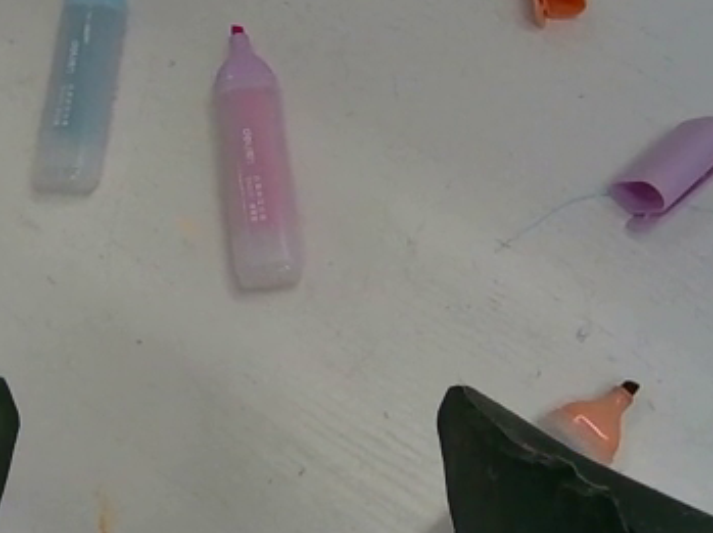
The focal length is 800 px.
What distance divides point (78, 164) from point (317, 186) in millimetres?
86

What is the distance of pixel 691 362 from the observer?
0.922 feet

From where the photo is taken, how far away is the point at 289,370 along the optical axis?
0.883ft

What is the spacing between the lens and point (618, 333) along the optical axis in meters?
0.283

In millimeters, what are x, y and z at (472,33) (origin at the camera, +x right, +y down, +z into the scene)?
(44, -89, 321)

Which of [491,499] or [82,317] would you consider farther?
[82,317]

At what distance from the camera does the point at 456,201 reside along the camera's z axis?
0.295 m

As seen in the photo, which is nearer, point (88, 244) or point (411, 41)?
point (88, 244)

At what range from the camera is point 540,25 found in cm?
32.3

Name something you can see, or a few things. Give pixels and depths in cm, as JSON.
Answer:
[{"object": "pink highlighter", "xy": [252, 162], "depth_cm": 28.4}, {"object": "blue highlighter", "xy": [78, 68], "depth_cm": 29.1}, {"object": "uncapped orange highlighter", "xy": [585, 423], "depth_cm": 26.4}]

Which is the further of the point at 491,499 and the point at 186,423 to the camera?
the point at 186,423

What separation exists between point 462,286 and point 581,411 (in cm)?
5.6

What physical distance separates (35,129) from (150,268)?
0.240 ft

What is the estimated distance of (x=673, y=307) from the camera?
287mm

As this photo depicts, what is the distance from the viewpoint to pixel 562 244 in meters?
0.293

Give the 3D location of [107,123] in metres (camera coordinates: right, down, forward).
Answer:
(-0.093, -0.053, 0.292)

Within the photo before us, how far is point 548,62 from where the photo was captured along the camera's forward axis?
0.319 m

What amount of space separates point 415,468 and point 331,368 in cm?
4.3
